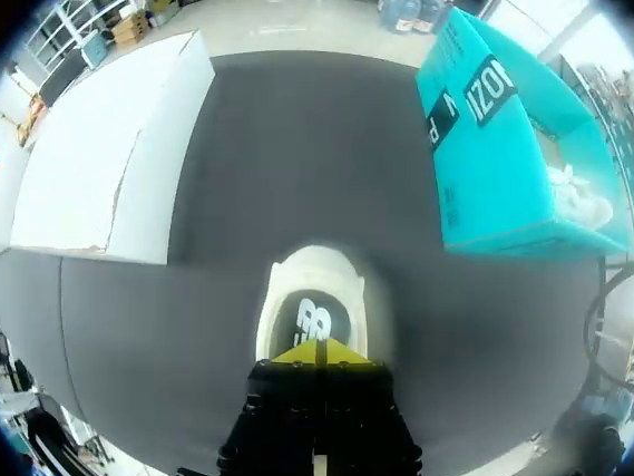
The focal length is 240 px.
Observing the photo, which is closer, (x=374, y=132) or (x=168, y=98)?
(x=168, y=98)

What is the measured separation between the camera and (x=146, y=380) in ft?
0.660

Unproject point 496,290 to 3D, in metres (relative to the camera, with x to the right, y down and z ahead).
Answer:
(0.236, 0.066, 0.239)

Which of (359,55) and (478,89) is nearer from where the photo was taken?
(478,89)

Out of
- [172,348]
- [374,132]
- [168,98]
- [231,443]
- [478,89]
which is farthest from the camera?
[374,132]

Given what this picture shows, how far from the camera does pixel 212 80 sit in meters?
0.278

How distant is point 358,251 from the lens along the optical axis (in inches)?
9.48

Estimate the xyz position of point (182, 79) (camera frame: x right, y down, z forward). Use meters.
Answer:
(-0.160, -0.189, 0.198)

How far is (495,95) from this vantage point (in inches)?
5.11

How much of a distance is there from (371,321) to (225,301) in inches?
6.04

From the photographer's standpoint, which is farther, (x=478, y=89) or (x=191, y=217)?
(x=191, y=217)

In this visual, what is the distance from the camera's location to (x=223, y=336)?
0.219 m

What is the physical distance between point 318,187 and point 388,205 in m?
0.080

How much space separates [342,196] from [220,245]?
0.141 metres

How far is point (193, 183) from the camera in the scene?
0.811 feet

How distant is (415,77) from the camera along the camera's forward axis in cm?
29.5

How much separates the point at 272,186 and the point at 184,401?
280 millimetres

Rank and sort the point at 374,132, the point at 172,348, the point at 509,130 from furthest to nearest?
the point at 374,132
the point at 172,348
the point at 509,130

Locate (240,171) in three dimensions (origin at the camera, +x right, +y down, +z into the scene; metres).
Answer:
(-0.088, -0.077, 0.252)

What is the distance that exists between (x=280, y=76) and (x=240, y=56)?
10.1cm

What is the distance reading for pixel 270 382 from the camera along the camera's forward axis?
0.229ft

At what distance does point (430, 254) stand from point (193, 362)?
11.66 inches

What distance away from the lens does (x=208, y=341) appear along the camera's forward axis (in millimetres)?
217
